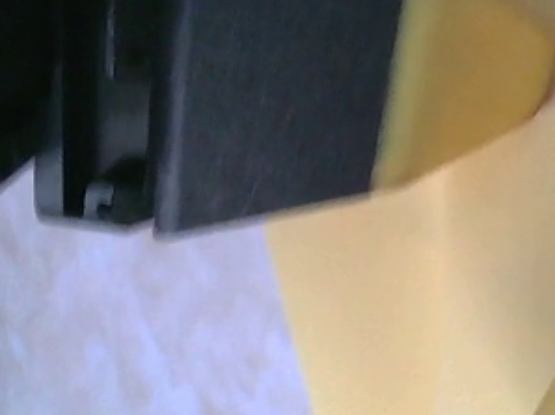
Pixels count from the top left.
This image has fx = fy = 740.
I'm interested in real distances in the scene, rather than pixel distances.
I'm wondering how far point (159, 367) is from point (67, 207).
Approximately 13.1 cm.
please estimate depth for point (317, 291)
Its depth is about 17.8 cm.
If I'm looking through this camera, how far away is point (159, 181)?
Roughly 11.4 cm.
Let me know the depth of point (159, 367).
The camera is 23.9 cm from point (159, 367).
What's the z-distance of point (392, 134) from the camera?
Roughly 10.6 cm from the viewpoint.
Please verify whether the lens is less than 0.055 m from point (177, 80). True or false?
False
